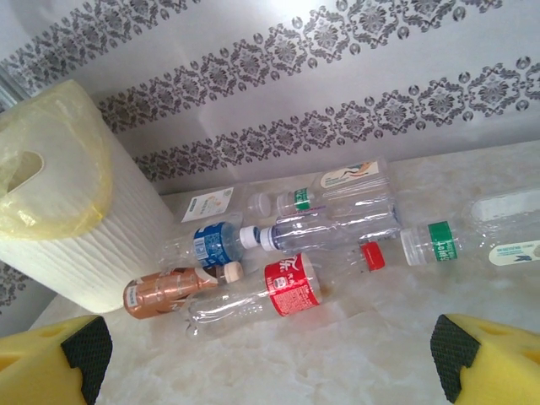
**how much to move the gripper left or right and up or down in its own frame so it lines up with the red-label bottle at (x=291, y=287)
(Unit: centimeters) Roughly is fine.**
Aligning the claw with the red-label bottle at (x=291, y=287) in the end effector's frame takes 2 centimeters to the right and 16 centimeters down.

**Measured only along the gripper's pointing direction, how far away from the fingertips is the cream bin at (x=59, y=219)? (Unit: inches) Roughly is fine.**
The approach depth from the fingertips to the cream bin at (x=59, y=219) is about 12 inches.

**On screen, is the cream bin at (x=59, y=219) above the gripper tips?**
Yes.

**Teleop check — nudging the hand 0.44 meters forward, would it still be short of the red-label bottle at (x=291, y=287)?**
No.

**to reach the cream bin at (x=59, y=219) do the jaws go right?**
No.

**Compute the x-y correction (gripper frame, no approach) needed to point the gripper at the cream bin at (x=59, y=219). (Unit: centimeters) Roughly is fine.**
To center the cream bin at (x=59, y=219) on the tool axis, the gripper moves 27 centimeters to the left and 13 centimeters down.

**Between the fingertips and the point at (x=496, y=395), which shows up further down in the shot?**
In the shot, the point at (x=496, y=395) appears further down.

